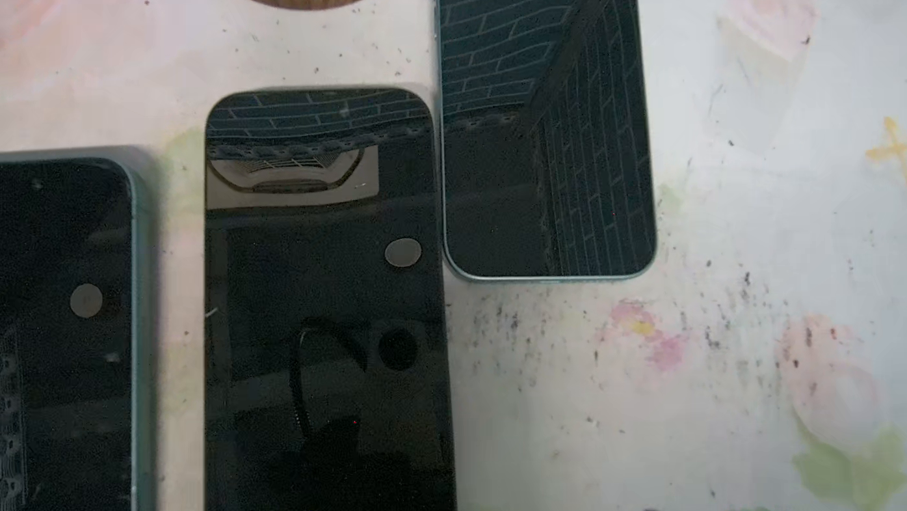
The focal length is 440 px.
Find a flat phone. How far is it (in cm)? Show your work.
Location: (331, 353)
Edge pixels: (205, 363), (447, 351)
Size in pixels = √((447 − 205)² + (363 − 351)²) = 242 px
Actual size ≈ 7.3 cm
Depth = focal length × actual size ÷ size in pixels = 440 × 7.3 ÷ 242 = 13.3 cm
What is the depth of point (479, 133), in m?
0.146
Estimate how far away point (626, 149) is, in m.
0.149
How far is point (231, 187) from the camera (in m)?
0.137
